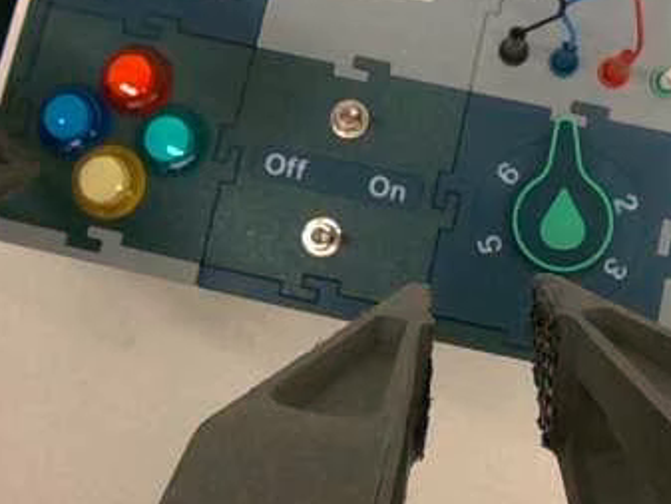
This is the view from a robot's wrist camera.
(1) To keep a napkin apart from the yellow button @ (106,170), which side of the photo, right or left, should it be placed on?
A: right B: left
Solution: A
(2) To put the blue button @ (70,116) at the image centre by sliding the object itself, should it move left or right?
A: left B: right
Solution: B
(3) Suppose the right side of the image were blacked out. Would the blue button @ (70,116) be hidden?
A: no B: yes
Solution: A
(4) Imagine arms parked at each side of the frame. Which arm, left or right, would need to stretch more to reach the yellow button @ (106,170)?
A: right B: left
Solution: A
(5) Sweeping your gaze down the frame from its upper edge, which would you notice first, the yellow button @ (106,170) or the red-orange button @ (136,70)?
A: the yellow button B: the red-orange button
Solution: B
